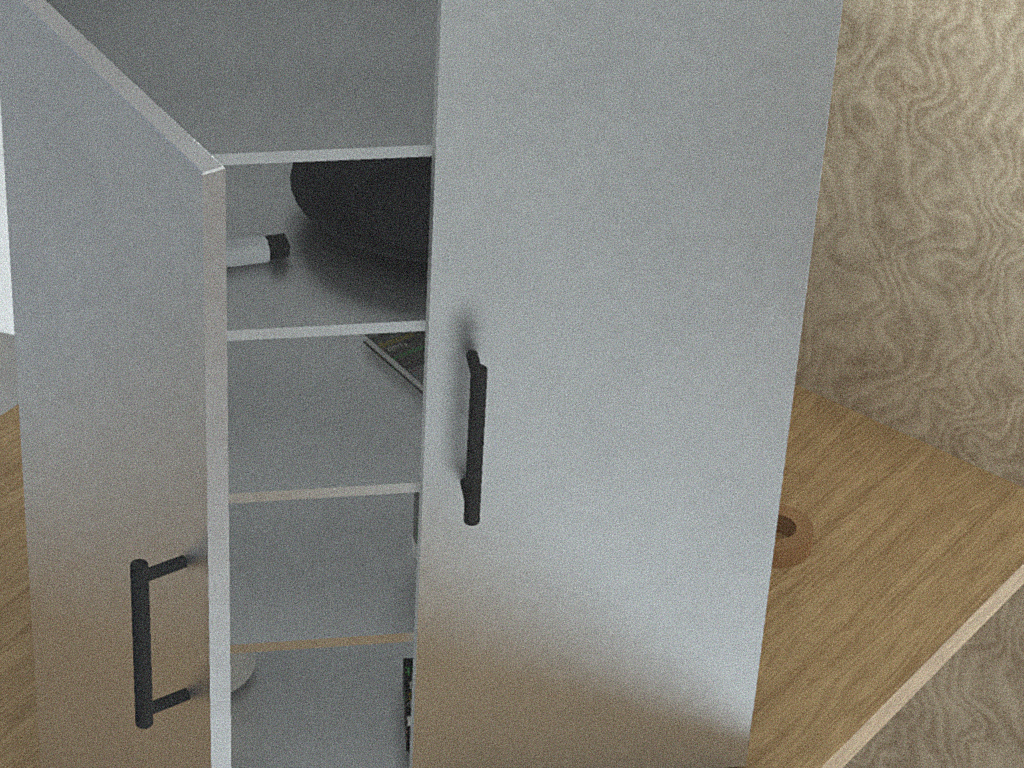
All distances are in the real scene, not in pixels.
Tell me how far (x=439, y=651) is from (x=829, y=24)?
1.781 feet

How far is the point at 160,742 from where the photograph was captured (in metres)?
1.927

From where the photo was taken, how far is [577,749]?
220.9cm

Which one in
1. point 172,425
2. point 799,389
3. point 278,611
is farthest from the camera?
point 799,389

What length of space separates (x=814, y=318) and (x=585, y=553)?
0.565 metres

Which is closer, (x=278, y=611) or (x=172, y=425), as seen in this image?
(x=172, y=425)

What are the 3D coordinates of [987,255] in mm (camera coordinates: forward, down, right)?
(2451, -104, 384)

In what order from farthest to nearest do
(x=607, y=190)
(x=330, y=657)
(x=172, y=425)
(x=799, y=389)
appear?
1. (x=799, y=389)
2. (x=330, y=657)
3. (x=607, y=190)
4. (x=172, y=425)

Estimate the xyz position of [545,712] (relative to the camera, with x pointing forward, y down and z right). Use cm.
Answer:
(218.2, 23.6, 2.4)

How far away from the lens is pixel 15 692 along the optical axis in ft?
7.472

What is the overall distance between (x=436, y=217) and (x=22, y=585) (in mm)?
629

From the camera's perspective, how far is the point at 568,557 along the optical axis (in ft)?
6.887

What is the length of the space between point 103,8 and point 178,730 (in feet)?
1.599

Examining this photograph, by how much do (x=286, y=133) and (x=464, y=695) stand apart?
0.470 metres

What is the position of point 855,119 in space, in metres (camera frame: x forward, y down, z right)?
(2.469, -0.215, 0.280)

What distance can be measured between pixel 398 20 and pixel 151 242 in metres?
0.389

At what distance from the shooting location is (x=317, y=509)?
2244mm

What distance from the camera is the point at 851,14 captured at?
2.423 meters

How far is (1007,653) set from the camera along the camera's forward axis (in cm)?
263.8

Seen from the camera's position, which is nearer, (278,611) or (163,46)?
(163,46)

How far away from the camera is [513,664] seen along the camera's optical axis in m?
2.150

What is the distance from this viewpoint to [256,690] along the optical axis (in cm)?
228.0
